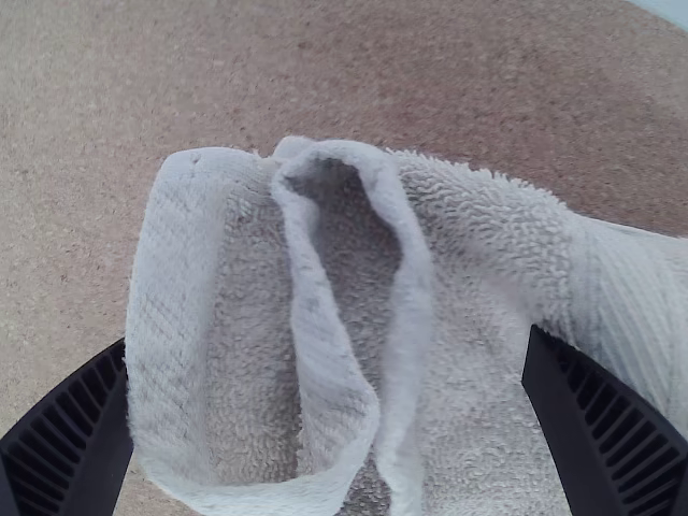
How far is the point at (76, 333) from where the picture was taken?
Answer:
roughly 0.163 metres
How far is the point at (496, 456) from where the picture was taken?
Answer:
roughly 0.149 metres
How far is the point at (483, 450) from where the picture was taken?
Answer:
roughly 0.150 metres
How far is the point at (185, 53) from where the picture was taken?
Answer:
roughly 0.167 metres
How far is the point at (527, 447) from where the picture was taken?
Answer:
roughly 0.148 metres
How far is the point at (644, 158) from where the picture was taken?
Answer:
roughly 0.165 metres
